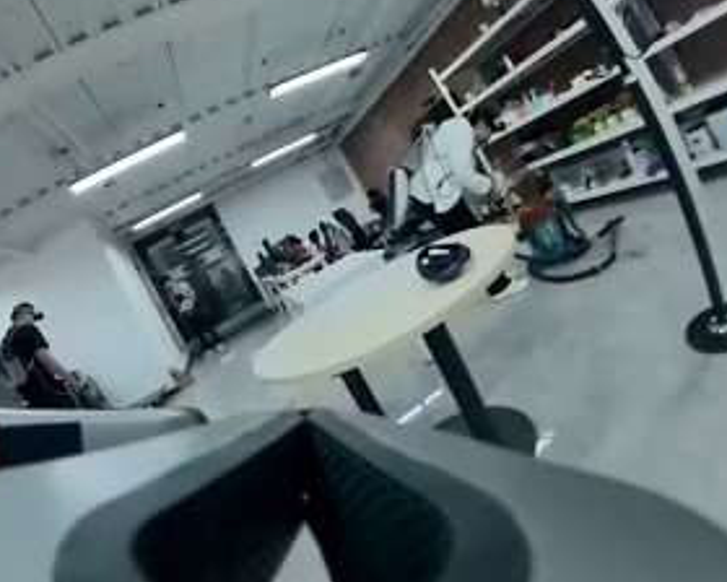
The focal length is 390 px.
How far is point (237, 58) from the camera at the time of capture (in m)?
3.14

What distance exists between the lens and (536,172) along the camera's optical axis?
12.390ft

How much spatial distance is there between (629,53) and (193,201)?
5.44 metres

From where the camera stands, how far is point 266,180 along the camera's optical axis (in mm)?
5703

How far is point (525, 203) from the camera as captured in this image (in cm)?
381.3

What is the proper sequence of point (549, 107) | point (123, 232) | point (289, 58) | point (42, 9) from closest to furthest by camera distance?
point (42, 9), point (549, 107), point (289, 58), point (123, 232)

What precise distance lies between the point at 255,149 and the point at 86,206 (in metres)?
2.50

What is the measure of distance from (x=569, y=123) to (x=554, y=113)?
192 mm

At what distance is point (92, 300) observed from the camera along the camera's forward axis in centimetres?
453.2

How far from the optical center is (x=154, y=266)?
534.1 cm

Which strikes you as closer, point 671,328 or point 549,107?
point 671,328

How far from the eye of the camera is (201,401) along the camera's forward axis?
415.0 centimetres

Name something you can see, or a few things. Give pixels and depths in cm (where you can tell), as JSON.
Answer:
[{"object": "coat rack", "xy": [684, 183]}, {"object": "cap", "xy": [440, 263], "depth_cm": 118.6}]

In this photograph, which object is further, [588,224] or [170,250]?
[170,250]

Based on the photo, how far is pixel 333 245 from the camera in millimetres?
5797

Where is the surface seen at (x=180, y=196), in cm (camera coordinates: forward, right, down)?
(524.3, -268.5, -134.4)

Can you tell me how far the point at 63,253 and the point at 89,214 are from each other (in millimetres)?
646

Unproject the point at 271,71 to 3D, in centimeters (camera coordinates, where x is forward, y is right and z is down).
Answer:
(378.6, -98.2, -240.0)
